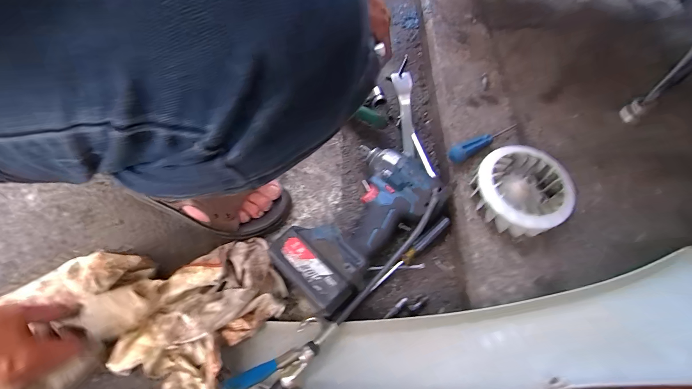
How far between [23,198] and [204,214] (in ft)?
0.970

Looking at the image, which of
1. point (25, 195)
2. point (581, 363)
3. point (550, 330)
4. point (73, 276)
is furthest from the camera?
point (25, 195)

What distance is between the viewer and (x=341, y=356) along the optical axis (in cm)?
37.9

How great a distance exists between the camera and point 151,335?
35.5cm

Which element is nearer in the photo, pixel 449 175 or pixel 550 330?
pixel 550 330

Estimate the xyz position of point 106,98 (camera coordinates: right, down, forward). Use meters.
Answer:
(-0.088, -0.036, 0.115)

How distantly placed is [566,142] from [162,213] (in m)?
0.700

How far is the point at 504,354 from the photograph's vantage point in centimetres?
34.9

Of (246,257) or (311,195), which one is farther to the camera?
(311,195)

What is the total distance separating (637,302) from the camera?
32.4 cm

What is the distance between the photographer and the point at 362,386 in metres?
0.356

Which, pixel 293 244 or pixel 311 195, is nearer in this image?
pixel 293 244

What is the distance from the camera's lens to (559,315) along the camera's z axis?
0.360 meters

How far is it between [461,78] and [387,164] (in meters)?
0.232

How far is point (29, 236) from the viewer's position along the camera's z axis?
45.2cm

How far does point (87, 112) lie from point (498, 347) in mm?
415

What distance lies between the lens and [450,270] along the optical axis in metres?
0.454

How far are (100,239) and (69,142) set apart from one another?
409mm

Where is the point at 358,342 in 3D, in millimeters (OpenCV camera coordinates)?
(15, 186, 390)

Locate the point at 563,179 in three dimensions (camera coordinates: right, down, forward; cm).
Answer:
(29.6, -2.0, 42.2)

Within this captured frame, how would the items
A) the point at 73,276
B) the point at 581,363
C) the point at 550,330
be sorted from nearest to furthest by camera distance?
the point at 581,363, the point at 550,330, the point at 73,276

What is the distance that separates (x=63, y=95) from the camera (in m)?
0.116

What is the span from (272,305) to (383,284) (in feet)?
0.517
